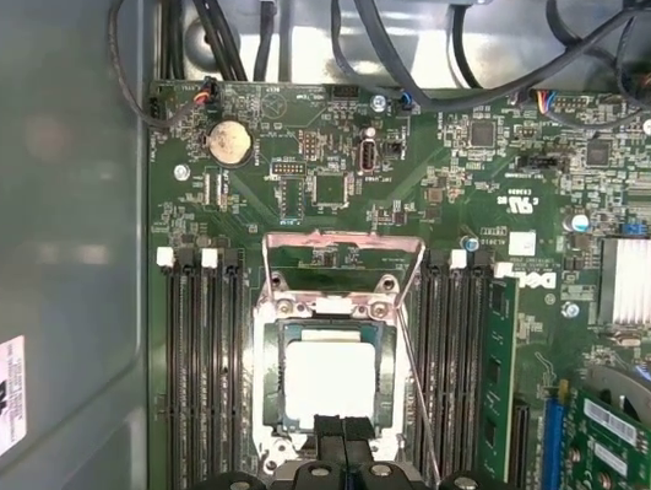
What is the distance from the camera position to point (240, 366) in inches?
9.52

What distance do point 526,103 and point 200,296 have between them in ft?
0.616

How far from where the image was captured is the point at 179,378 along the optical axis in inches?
9.49

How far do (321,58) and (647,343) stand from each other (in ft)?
0.734

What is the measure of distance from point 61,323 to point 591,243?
0.793 feet

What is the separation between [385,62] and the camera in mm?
188

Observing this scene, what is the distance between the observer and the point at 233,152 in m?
0.231

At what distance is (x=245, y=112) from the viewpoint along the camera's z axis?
23.7cm

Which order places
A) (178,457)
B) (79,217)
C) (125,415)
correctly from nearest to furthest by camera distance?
(79,217) → (125,415) → (178,457)

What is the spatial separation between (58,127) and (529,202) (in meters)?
0.210

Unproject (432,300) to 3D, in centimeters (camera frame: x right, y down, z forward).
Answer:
(5.3, 2.8, 24.2)

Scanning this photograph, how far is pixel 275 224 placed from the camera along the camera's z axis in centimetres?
24.0

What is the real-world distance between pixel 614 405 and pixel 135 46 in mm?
263

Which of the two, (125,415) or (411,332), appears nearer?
(125,415)

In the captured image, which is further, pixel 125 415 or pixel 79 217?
pixel 125 415

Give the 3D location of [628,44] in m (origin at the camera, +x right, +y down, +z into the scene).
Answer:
(0.157, -0.103, 0.252)

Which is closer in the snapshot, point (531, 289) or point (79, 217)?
point (79, 217)

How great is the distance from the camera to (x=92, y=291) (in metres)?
0.184

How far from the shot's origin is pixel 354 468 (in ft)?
0.393

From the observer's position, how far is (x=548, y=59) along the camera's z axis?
0.255 metres

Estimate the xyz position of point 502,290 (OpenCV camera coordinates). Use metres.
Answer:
(0.082, 0.021, 0.226)

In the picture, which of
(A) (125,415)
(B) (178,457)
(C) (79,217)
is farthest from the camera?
(B) (178,457)

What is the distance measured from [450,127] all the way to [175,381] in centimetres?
18.7
